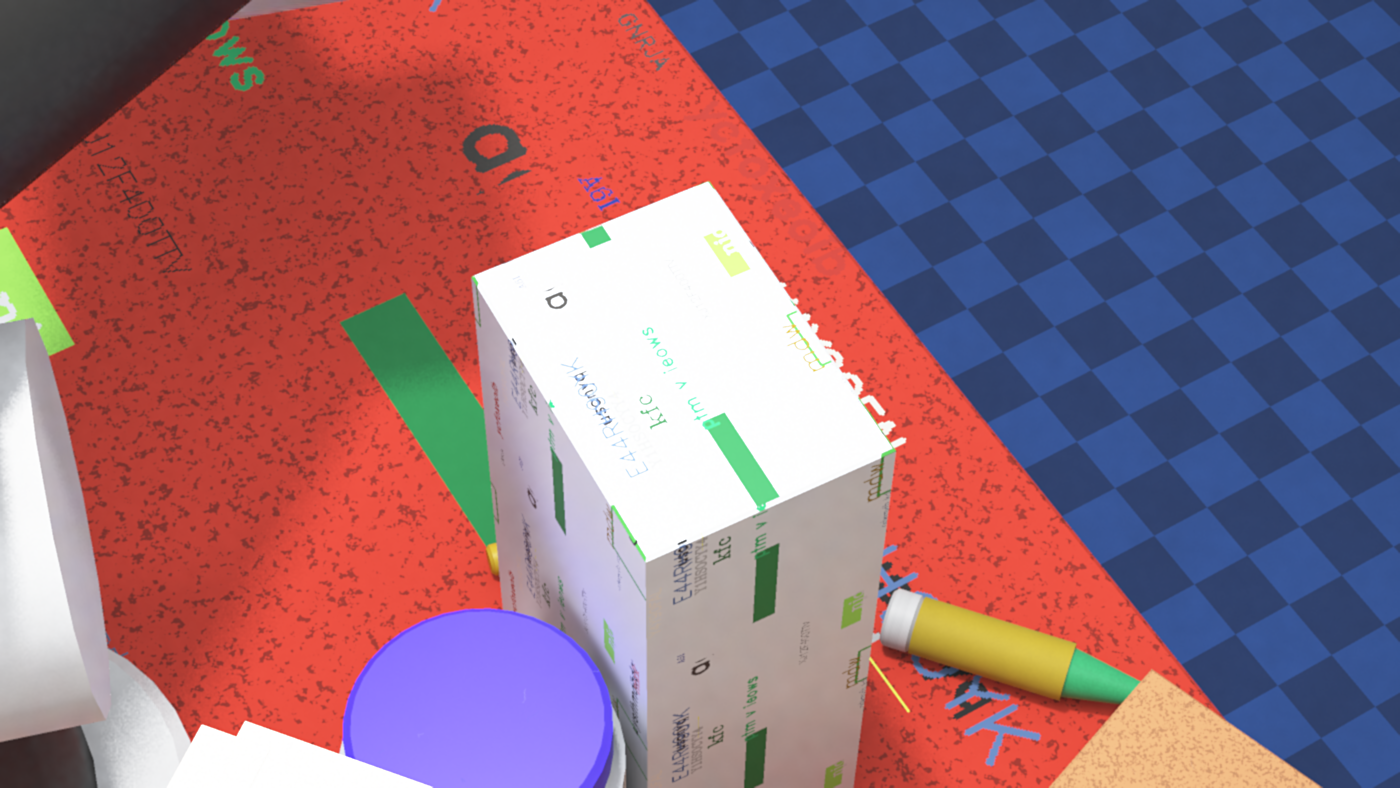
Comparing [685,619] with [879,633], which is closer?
[685,619]

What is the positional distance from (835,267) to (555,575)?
0.210m

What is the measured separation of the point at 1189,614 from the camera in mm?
1548

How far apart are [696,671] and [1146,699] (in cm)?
14.4

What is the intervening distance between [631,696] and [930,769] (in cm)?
13.1

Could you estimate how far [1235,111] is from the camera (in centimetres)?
177.4

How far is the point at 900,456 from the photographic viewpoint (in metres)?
0.790

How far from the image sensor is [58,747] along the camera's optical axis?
63.9 cm

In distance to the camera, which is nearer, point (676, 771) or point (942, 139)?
point (676, 771)

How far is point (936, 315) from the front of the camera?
1.672 metres

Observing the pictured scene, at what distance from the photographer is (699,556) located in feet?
1.895

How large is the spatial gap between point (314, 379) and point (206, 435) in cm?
3.7

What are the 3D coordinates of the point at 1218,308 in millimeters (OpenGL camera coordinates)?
(326, 54, -1678)

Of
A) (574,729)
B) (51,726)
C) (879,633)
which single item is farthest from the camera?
(879,633)

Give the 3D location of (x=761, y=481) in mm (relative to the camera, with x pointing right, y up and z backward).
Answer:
(13, -19, -579)

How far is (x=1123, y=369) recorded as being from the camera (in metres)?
1.650

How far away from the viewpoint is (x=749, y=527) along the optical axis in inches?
22.79
